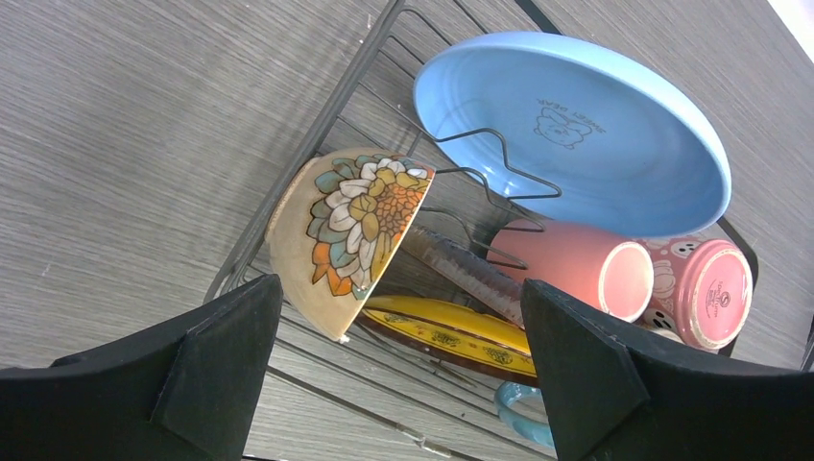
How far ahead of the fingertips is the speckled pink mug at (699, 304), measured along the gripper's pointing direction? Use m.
0.067 m
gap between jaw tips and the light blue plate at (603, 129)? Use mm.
178 mm
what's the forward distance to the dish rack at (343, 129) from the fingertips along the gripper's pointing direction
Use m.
0.177 m
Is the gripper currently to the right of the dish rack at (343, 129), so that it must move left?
yes
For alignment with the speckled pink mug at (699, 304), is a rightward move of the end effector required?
yes
